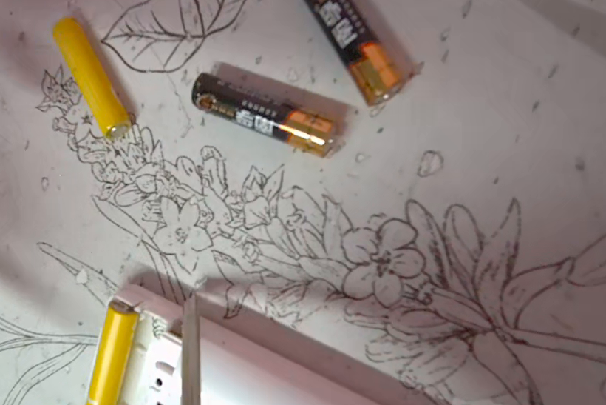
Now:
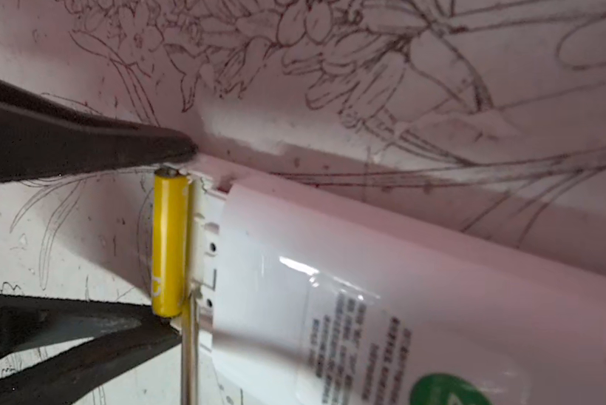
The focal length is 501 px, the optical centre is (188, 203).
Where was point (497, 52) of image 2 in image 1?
[552, 370]
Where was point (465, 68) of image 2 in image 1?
[523, 373]
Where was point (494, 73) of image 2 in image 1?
[548, 386]
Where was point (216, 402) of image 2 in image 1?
out of view
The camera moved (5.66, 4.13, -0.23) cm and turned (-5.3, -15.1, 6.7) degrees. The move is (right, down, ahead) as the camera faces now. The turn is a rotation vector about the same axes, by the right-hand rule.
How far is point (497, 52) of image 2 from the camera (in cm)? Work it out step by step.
Same point in image 1: (552, 370)
Lens distortion: small, but non-square pixels can throw off triangulation
Depth ≈ 9.4 cm
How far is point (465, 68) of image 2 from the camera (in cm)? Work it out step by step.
Same point in image 1: (523, 373)
Lens distortion: small, but non-square pixels can throw off triangulation
Depth ≈ 9.8 cm
